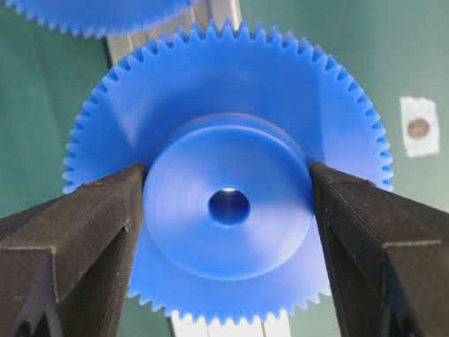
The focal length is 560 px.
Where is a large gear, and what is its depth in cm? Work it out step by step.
Location: (228, 111)
Edge pixels: (150, 40), (315, 301)
Size in the image = √((315 - 150)² + (301 - 40)²) = 309 px
Actual size ≈ 9.2 cm
Depth = focal length · actual size / size in the image = 560 · 9.2 / 309 = 16.7 cm
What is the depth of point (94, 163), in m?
0.166
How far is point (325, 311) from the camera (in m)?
0.328
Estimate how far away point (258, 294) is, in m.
0.174
